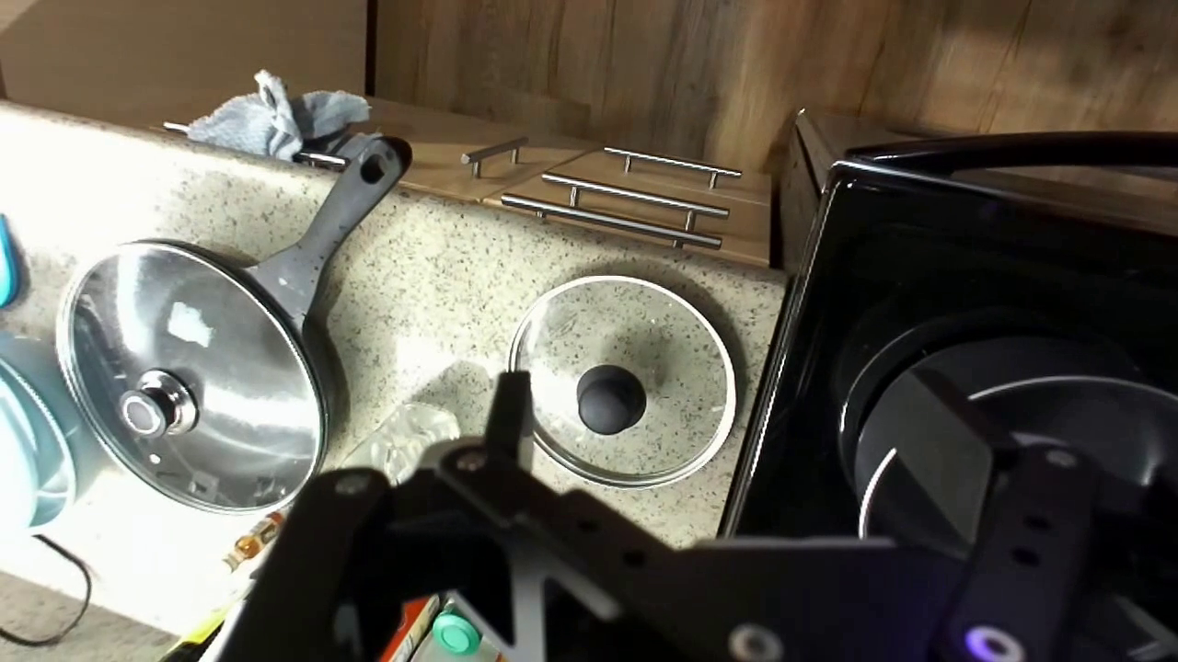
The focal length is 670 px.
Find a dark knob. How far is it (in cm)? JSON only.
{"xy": [611, 400], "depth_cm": 50.5}
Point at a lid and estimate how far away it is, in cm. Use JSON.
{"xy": [677, 368], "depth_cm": 54.2}
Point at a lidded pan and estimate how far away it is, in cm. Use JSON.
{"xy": [198, 368], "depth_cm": 57.1}
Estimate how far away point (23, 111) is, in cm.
62.4
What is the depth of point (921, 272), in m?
0.42
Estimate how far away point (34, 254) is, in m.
0.68
